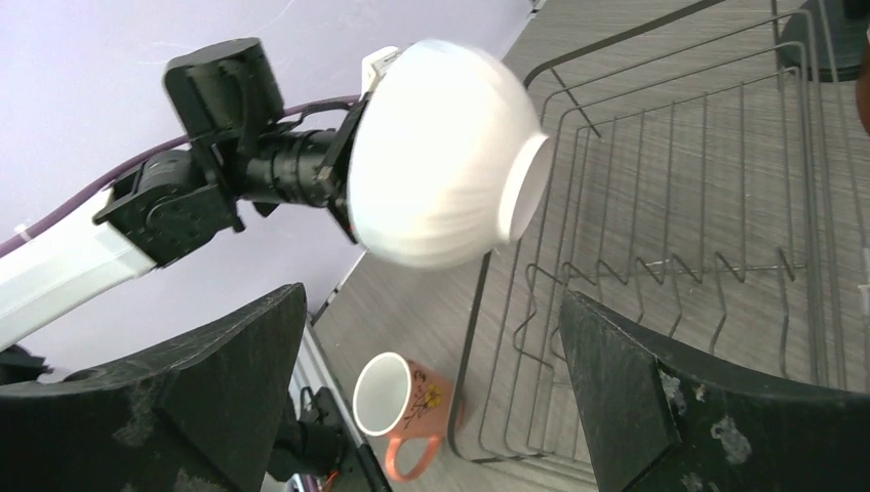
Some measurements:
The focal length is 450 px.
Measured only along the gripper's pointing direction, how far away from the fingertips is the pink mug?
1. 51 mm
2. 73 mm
2
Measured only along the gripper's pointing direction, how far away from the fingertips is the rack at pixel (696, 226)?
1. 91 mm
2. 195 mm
2
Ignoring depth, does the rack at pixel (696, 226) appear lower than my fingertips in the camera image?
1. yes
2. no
2
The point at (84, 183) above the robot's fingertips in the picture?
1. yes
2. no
1
